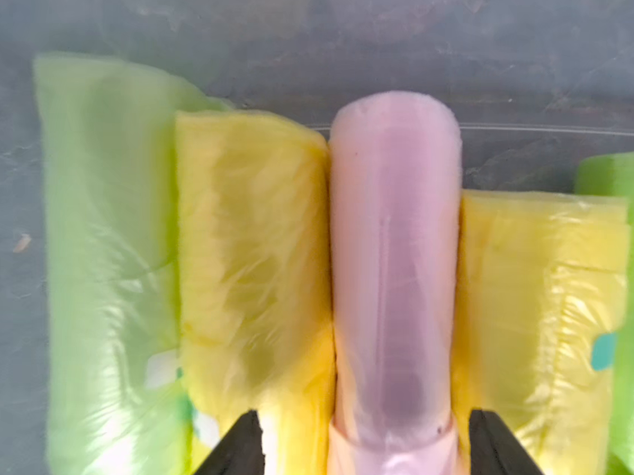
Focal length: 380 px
From the wrist cam's viewpoint, getting the tool on the pink roll at pixel x=394, y=474 means going down.
Right now, the yellow roll at pixel x=259, y=357 is 0.035 meters from the gripper tips.
Seen from the wrist camera, the pink roll at pixel x=394, y=474 is offset from the fingertips by 0.010 meters to the right.
